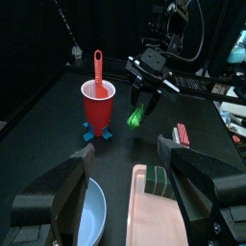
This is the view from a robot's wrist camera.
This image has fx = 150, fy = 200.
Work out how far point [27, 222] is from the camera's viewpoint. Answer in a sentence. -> Along the camera's viewing axis, point [27, 222] is 6.8 centimeters out.
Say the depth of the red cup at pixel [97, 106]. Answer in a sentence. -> From where the picture was taken, the red cup at pixel [97, 106] is about 42.6 centimeters away.
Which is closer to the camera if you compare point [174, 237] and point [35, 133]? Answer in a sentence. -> Comparing how far point [174, 237] and point [35, 133] are from the camera, the nearer is point [174, 237].
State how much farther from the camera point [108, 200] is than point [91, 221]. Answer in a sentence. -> The offset in depth of point [108, 200] relative to point [91, 221] is 5.2 centimeters.
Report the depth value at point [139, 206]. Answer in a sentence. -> Relative to the camera, point [139, 206] sits at a depth of 35.7 centimeters.
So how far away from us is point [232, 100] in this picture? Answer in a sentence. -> The distance from the camera to point [232, 100] is 73.8 centimeters.
